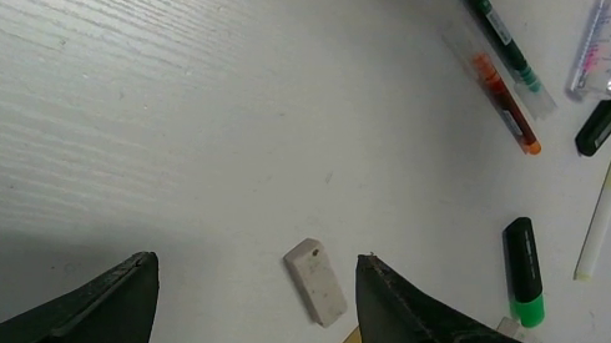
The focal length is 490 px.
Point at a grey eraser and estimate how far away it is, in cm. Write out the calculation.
Position in the image: (308, 263)
Endpoints: (300, 291), (333, 274)
Size in pixels = sqrt((333 - 300)^2 + (291 - 274)^2) = 37 px
Real size: about 2.2 cm
Distance from the camera = focal length * real size / size in pixels = 490 * 2.2 / 37 = 29.1 cm
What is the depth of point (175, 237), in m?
0.237
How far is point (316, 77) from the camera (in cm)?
25.5
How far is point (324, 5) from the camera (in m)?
0.246
